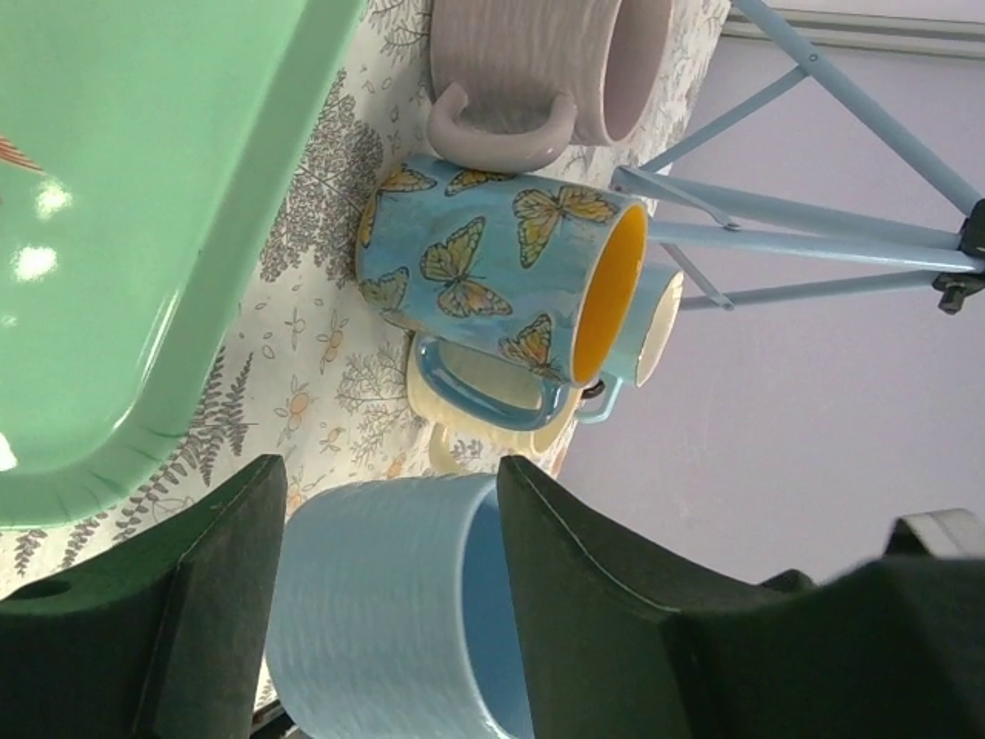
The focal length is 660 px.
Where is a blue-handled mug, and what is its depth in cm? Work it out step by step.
Location: (653, 308)
Opposite edges: (604, 419), (672, 267)
Apparent span = sqrt((672 - 604)^2 + (419 - 267)^2) = 167 px
Physical span ≈ 10.9 cm
Distance = focal length * physical span / apparent span = 660 * 10.9 / 167 = 43.1 cm
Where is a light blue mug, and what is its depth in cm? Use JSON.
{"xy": [394, 661], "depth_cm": 20.5}
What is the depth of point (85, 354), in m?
0.211
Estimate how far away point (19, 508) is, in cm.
19.5
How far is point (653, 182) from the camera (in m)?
0.498
